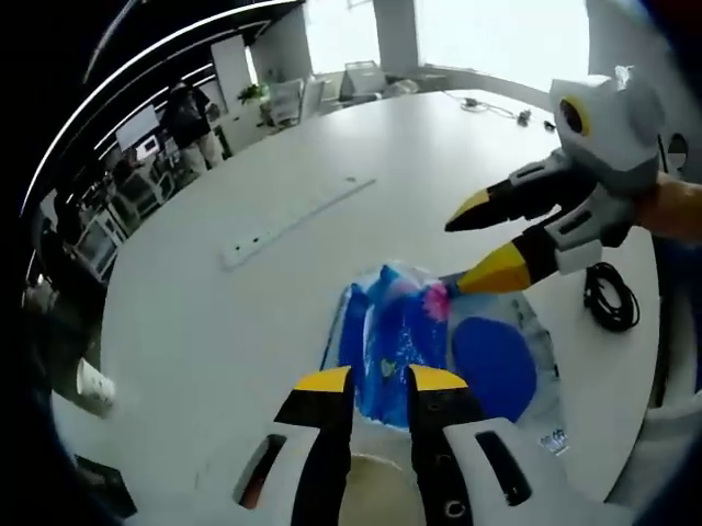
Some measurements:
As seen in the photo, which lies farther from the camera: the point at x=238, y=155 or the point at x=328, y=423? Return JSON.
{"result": "point at x=238, y=155"}

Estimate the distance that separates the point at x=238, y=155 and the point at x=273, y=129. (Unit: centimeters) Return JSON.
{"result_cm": 219.0}

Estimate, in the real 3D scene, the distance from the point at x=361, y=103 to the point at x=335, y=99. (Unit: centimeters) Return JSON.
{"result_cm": 77.0}

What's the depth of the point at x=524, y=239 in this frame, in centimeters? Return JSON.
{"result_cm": 11.8}

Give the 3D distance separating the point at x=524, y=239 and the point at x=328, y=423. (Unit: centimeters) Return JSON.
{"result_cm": 13.8}

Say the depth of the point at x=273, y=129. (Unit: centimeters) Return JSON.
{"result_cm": 224.6}

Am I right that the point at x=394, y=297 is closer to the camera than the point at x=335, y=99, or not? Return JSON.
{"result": true}

